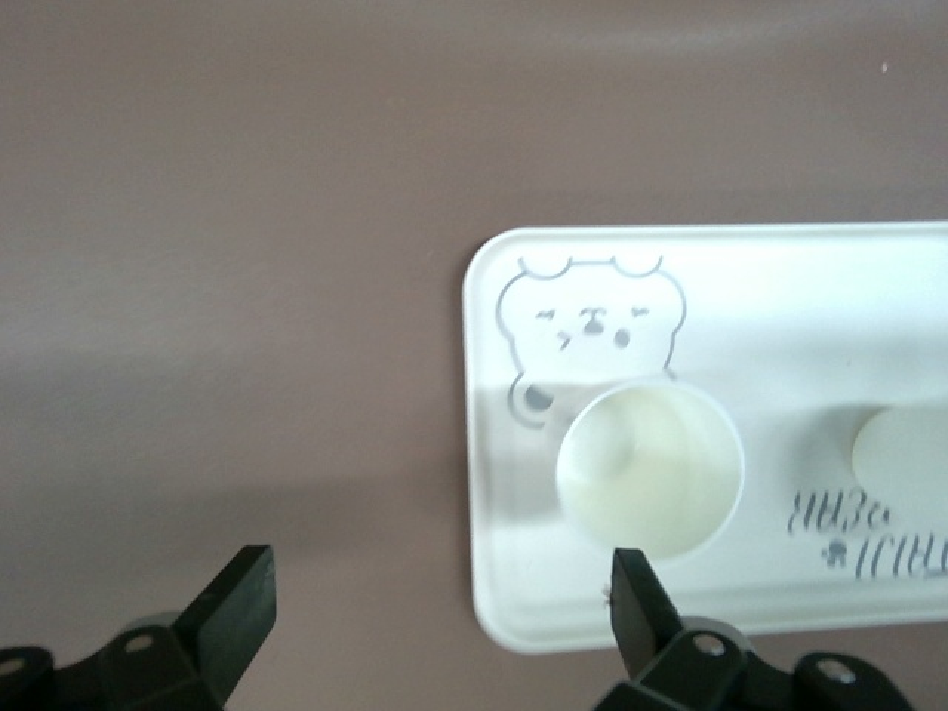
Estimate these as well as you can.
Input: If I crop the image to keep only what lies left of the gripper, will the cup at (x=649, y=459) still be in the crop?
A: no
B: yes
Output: A
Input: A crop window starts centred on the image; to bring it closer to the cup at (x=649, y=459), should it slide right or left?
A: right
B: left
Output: A
